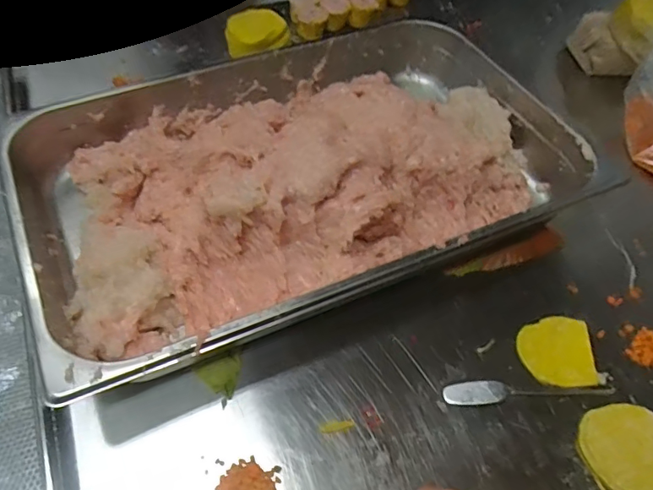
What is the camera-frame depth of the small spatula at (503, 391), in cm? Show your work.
Opposite edges: (443, 400), (614, 388)
Actual span across the line of sight ≈ 14.1 cm
Span in pixels = sqrt((614 - 443)^2 + (400 - 388)^2) = 171 px
Focal length ≈ 490 px
Distance = focal length * actual span / span in pixels = 490 * 14.1 / 171 = 40.4 cm
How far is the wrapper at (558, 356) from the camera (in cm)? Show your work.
Opposite edges: (516, 350), (592, 350)
Actual span across the line of sight ≈ 6.6 cm
Span in pixels = 592 - 516 = 76 px
Distance = focal length * actual span / span in pixels = 490 * 6.6 / 76 = 42.6 cm
